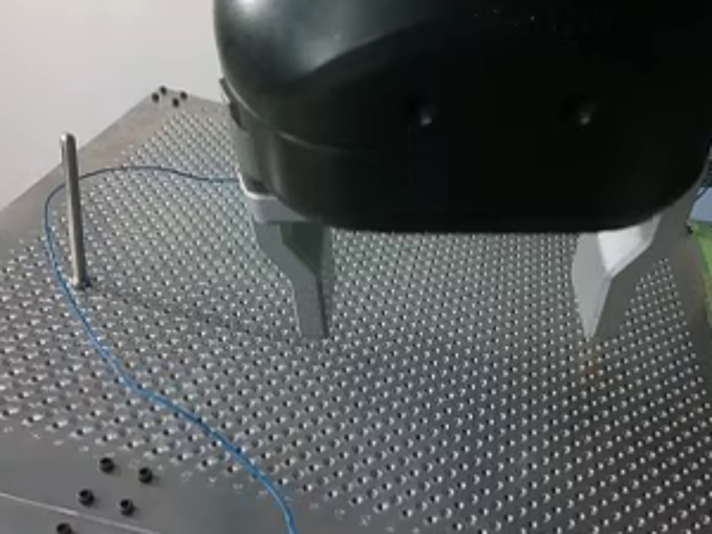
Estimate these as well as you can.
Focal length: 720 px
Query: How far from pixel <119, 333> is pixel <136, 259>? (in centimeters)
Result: ~11.7cm
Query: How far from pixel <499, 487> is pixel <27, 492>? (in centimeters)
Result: ~35.6cm
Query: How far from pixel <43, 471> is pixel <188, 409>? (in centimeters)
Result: ~11.6cm
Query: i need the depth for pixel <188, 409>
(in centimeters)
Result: That's 60.9cm.
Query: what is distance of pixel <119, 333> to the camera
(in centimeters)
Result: 66.9cm or so.
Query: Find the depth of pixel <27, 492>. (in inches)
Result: Around 20.6in.
